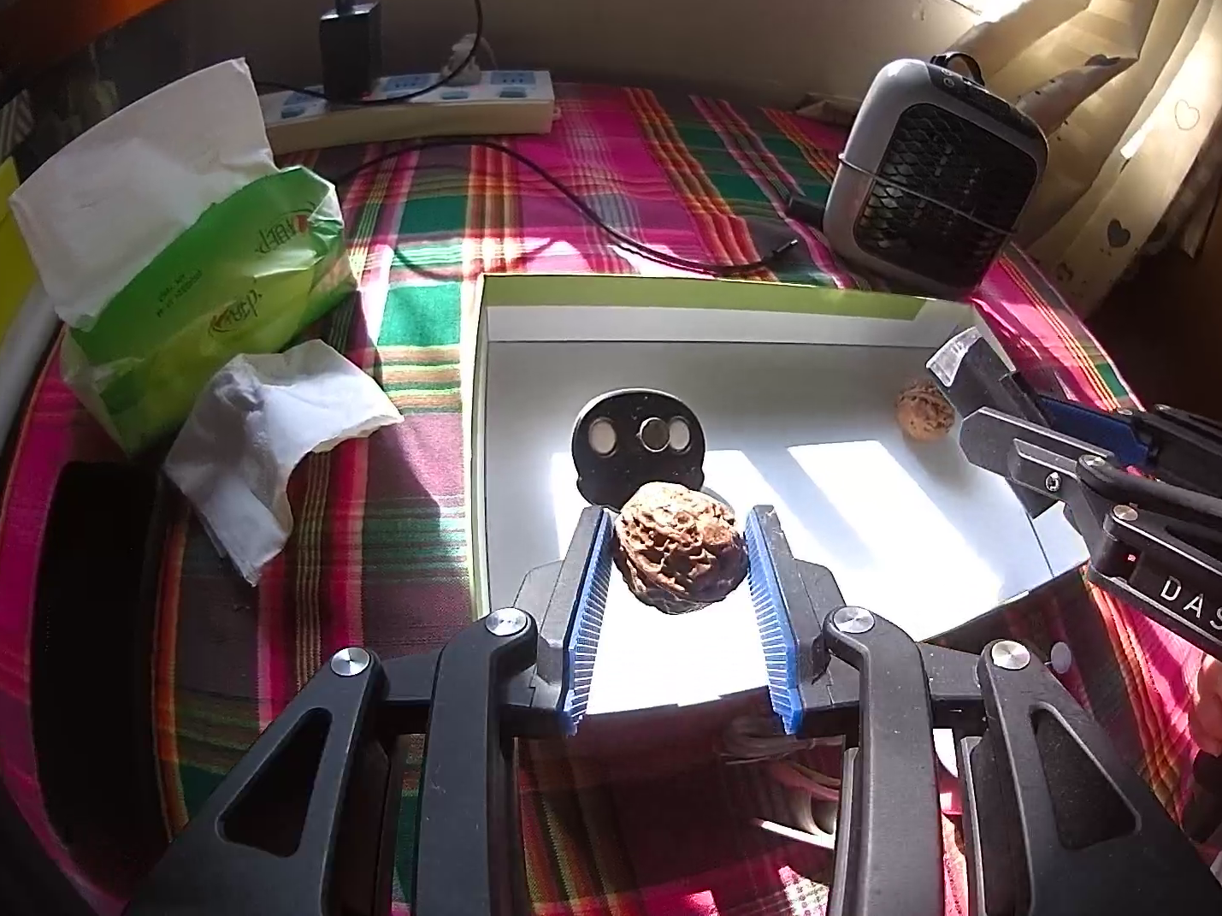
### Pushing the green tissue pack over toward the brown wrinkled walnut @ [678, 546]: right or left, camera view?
right

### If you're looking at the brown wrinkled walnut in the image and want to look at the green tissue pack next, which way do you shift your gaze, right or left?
left

